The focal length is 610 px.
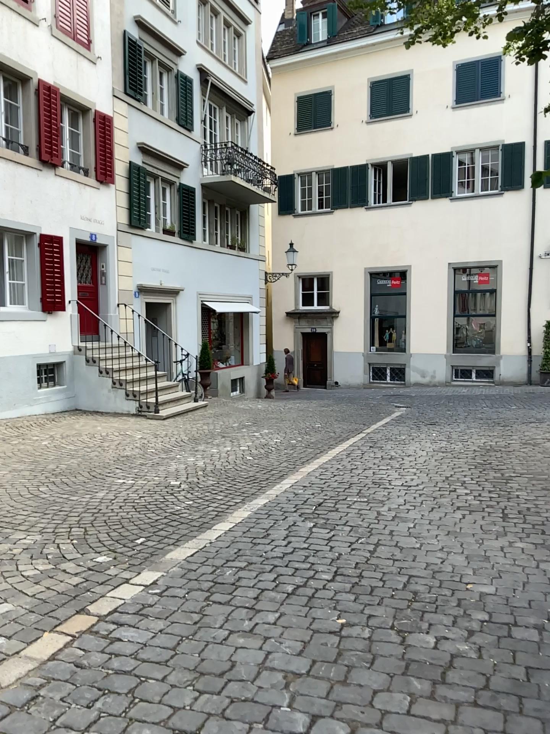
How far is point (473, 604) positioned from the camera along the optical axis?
3.08 metres

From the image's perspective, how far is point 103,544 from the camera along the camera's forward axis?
399 cm

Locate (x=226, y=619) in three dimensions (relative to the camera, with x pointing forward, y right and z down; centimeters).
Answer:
(294, -24, 123)

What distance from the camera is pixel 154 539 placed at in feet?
13.6

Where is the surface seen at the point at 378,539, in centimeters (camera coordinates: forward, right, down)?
(411, 69, 117)

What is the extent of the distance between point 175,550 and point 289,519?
3.27 ft

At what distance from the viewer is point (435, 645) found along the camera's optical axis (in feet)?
8.80

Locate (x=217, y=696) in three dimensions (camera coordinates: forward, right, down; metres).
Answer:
(2.29, -0.22, 1.24)

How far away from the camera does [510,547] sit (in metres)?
3.90

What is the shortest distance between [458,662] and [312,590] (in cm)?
93

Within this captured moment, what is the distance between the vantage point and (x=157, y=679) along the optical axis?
7.91 ft

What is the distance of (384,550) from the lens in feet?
12.8

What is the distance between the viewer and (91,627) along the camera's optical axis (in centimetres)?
287

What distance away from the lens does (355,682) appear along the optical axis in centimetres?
238
